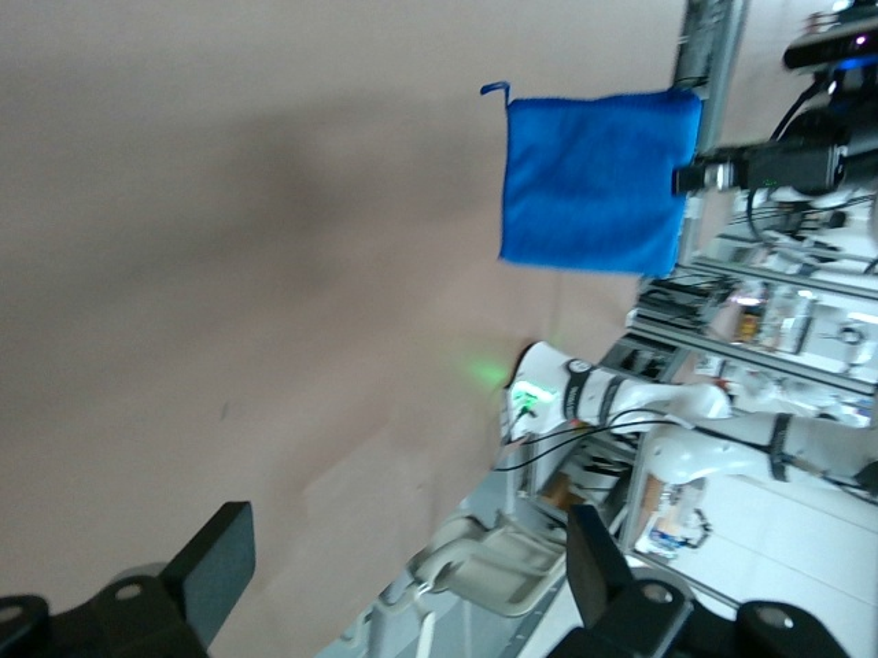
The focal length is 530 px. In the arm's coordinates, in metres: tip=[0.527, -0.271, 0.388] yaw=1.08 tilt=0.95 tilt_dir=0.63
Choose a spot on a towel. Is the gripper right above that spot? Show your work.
Towel: pixel (590, 204)
Going straight down, the gripper lands at: (8, 283)
Gap right in the image ≈ 0.341 m
Gap up in the image ≈ 0.029 m
Image right, in the arm's axes = (cos(yaw), sin(yaw)) = (cos(1.08), sin(1.08)) = (0.471, 0.882)
Image up, in the arm's axes = (-sin(yaw), cos(yaw)) = (-0.882, 0.471)
Move = gap right × image right + gap up × image up = 0.341 × (0.471, 0.882) + 0.029 × (-0.882, 0.471) = (0.135, 0.314) m
Goal = tip + move = (0.527, -0.271) + (0.135, 0.314) = (0.662, 0.043) m
Length of the move = √(0.135² + 0.314²) = 0.342 m
Lined up (within 0.02 m)? 0.342 ≥ 0.02, so no
